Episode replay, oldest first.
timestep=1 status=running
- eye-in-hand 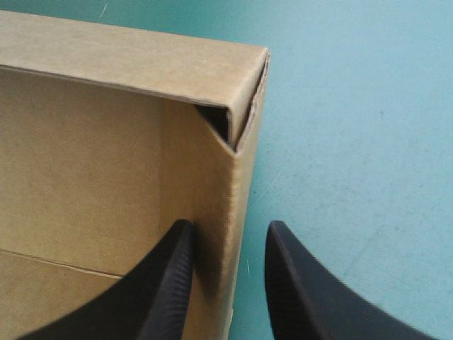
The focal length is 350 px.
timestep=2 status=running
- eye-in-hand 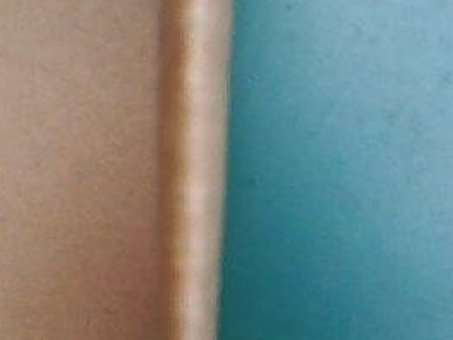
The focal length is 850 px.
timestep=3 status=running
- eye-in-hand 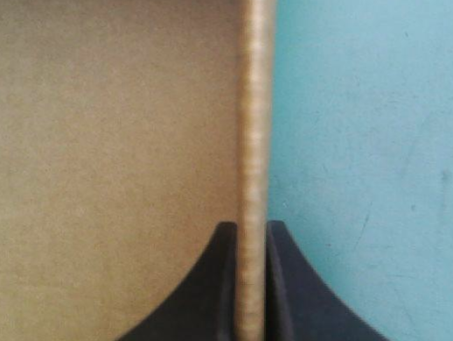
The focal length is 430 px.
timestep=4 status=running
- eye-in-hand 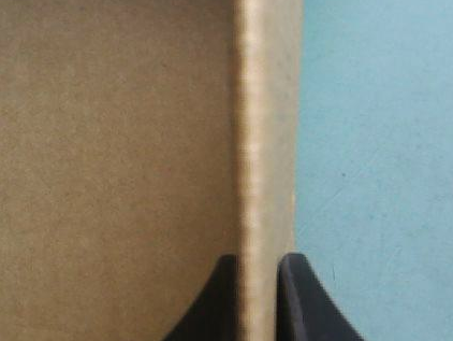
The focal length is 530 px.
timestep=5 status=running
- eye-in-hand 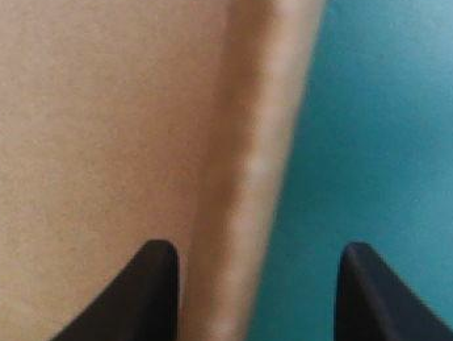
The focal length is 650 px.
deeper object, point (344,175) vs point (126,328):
point (344,175)
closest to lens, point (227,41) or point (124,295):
point (124,295)
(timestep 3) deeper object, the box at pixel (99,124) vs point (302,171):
point (302,171)
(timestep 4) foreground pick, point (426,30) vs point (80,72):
point (80,72)
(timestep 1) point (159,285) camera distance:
7.9cm
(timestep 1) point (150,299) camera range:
7.2cm
